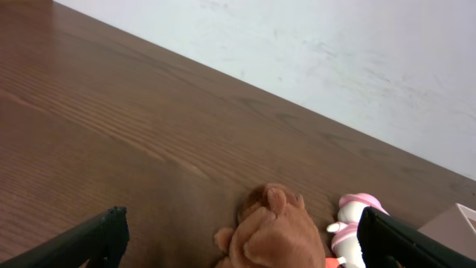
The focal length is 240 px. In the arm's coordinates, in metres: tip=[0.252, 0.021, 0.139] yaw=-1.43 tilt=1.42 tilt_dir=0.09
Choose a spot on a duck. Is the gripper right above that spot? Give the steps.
Duck: at (349, 223)
Spot straight below the gripper: below the image
Offset right in the image ≈ 0.190 m
Offset up in the image ≈ 0.122 m
Image right, in the arm's axes = (cos(yaw), sin(yaw)) = (cos(-1.43), sin(-1.43)) = (0.140, -0.990)
Image up, in the arm's axes = (-sin(yaw), cos(yaw)) = (0.990, 0.140)
Move = offset right × image right + offset up × image up = 0.190 × (0.140, -0.990) + 0.122 × (0.990, 0.140) = (0.147, -0.171) m
Target = tip + move = (0.252, 0.021) + (0.147, -0.171) = (0.399, -0.150) m
Distance to move = √(0.147² + (-0.171)²) = 0.225 m
Lined up (within 0.02 m)? 0.225 ≥ 0.02, so no
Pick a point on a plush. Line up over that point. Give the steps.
Plush: at (277, 233)
Spot straight below the gripper: below the image
Offset right in the image ≈ 0.056 m
Offset up in the image ≈ 0.049 m
Image right, in the arm's axes = (cos(yaw), sin(yaw)) = (cos(-1.43), sin(-1.43)) = (0.140, -0.990)
Image up, in the arm's axes = (-sin(yaw), cos(yaw)) = (0.990, 0.140)
Move = offset right × image right + offset up × image up = 0.056 × (0.140, -0.990) + 0.049 × (0.990, 0.140) = (0.056, -0.049) m
Target = tip + move = (0.252, 0.021) + (0.056, -0.049) = (0.308, -0.028) m
Distance to move = √(0.056² + (-0.049)²) = 0.074 m
Already lined up (within 0.02 m)? 0.074 ≥ 0.02, so no
